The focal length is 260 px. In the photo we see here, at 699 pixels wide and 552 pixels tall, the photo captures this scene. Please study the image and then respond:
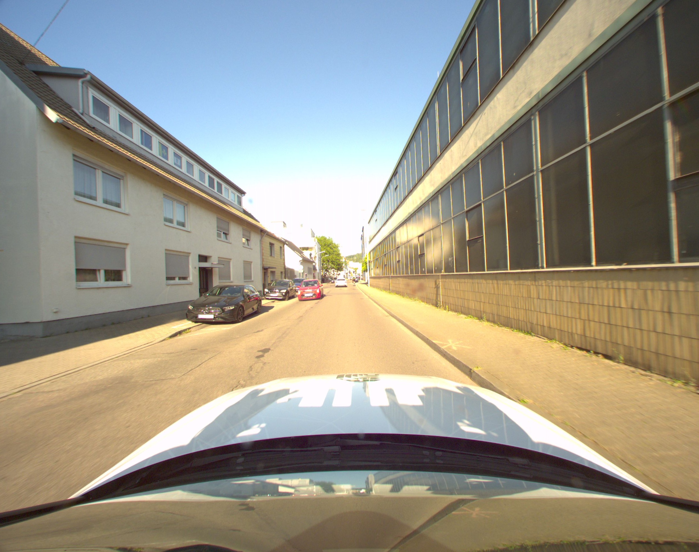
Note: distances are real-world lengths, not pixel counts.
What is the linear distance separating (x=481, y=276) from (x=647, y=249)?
377 centimetres

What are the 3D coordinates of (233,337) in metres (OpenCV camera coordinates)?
(-3.19, 1.66, 6.91)

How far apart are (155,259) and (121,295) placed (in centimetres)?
219

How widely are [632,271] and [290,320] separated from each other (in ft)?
27.5

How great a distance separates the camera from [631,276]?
347 cm

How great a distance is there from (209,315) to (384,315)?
6.44 metres

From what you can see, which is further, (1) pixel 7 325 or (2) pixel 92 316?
(2) pixel 92 316

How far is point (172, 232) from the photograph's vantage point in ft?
41.6

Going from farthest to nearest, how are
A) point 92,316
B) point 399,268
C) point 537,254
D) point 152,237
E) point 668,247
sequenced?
point 399,268 → point 152,237 → point 92,316 → point 537,254 → point 668,247

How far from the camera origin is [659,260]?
323 centimetres

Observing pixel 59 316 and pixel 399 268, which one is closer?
pixel 59 316

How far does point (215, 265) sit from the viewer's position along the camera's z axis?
49.8 feet

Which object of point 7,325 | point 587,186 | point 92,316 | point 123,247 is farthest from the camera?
point 123,247

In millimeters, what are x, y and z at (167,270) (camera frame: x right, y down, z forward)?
(-8851, -181, 12349)

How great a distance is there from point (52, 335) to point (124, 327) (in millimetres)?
1582

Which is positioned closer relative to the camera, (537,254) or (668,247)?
(668,247)

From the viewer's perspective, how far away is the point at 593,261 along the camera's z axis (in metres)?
4.09

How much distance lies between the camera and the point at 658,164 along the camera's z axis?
318 centimetres

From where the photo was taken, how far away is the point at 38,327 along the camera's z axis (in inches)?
289

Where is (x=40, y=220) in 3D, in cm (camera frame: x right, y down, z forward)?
(-882, -149, 736)

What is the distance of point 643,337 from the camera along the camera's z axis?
3.36 metres

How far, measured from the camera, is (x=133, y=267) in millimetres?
10353

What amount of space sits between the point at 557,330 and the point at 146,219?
14371 mm
